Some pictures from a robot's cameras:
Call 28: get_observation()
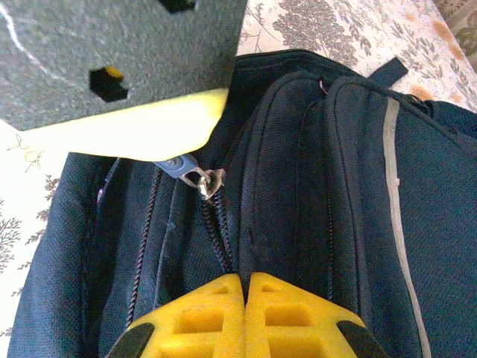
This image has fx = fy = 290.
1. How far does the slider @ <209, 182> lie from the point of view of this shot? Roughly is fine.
Around 4 inches
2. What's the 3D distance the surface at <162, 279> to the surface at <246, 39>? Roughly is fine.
Around 10 inches
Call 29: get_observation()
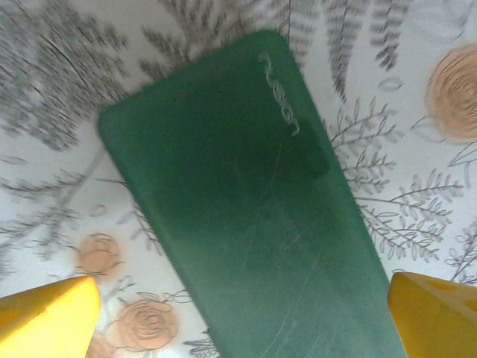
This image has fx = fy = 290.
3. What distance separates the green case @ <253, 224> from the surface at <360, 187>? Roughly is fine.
Around 2 inches
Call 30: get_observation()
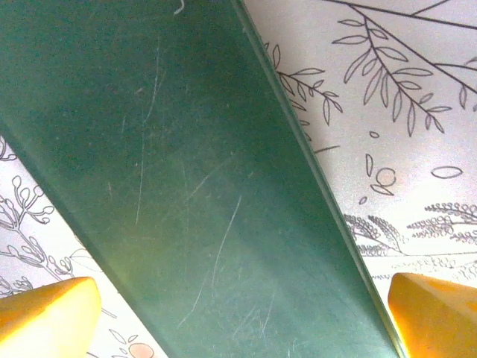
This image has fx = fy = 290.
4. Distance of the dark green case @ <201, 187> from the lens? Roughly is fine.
Around 4 inches
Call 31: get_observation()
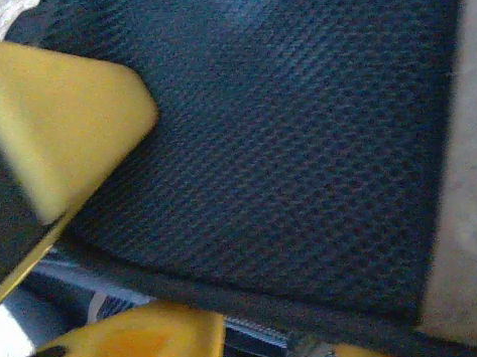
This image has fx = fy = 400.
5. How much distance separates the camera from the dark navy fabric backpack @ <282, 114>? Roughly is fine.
Around 3 inches
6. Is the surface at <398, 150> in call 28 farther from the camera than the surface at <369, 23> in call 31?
Yes
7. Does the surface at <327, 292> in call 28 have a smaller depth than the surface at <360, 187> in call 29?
Yes
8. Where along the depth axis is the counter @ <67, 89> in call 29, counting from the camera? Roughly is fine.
Around 4 inches
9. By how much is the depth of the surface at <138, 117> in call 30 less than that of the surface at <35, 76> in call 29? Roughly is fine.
1 inch
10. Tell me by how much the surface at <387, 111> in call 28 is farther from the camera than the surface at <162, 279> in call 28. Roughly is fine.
Around 4 inches
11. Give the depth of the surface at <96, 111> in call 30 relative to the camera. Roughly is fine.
Around 3 inches
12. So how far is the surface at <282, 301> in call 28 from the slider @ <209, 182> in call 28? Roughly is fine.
Around 2 inches
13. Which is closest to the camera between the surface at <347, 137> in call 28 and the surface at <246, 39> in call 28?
The surface at <347, 137> in call 28
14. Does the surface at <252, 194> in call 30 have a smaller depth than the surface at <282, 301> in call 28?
No
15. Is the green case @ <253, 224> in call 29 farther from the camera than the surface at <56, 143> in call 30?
Yes
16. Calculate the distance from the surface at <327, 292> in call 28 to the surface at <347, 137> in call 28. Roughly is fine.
Around 3 inches
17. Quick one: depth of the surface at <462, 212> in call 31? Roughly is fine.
Around 2 inches
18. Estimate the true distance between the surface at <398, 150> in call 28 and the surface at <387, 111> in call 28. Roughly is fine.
Around 1 inch
